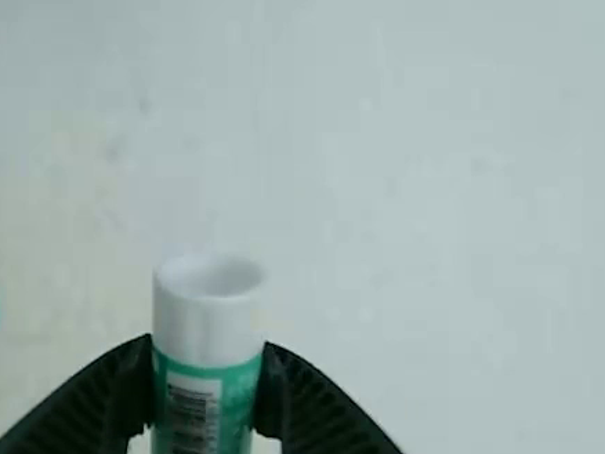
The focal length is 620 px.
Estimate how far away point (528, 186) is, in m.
0.37
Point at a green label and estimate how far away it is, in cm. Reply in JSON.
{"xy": [200, 443], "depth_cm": 12.8}
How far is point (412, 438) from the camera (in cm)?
32.8
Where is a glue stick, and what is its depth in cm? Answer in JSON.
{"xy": [207, 327], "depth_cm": 11.7}
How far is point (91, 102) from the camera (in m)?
0.34
